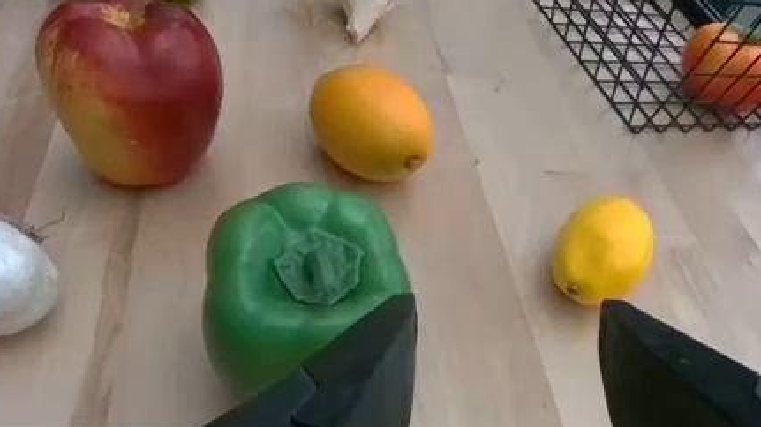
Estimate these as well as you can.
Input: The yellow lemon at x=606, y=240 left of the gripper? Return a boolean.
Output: False
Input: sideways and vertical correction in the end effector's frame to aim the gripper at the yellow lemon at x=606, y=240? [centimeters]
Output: Move the gripper 6.4cm right and 5.6cm down.
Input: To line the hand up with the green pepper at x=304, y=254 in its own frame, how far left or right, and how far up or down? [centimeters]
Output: You'd move 6.4cm left and 2.5cm down.
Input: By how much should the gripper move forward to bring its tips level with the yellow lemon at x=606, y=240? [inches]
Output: Around 6.8in to go.
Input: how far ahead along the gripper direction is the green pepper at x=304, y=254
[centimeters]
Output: 8.4cm along the approach axis.
